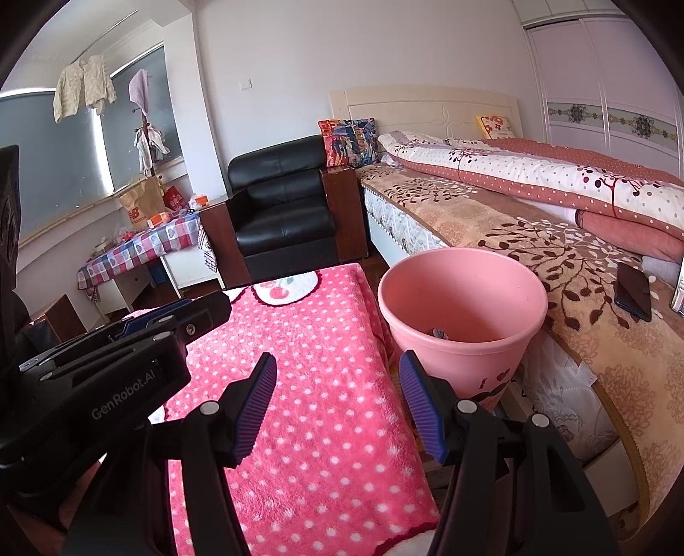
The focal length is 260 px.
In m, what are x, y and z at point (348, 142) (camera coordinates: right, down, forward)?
(0.055, -1.002, 1.582)

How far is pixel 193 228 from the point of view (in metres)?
1.345

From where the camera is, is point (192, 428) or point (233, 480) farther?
point (233, 480)

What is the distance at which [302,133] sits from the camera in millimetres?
1736

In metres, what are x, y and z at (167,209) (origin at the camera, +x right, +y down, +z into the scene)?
(-1.381, -0.649, 1.709)

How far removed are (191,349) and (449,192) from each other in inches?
31.55

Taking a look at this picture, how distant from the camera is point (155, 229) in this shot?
1371 millimetres

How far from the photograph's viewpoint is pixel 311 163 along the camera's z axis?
1.677 m

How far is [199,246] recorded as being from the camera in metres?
1.374

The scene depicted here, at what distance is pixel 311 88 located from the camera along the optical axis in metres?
1.561

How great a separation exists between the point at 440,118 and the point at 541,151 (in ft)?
2.874

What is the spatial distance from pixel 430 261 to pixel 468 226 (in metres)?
0.210

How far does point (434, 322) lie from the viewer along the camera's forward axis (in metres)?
0.449

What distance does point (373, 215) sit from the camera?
127.8 centimetres

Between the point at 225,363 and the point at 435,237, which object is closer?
the point at 225,363

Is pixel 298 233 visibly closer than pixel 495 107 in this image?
Yes

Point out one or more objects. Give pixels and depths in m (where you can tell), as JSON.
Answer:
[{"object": "small scrap", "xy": [438, 333]}, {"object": "pink bin", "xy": [464, 312], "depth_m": 0.425}, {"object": "pink blanket", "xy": [308, 342], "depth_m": 0.324}]

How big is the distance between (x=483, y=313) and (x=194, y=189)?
2122 mm
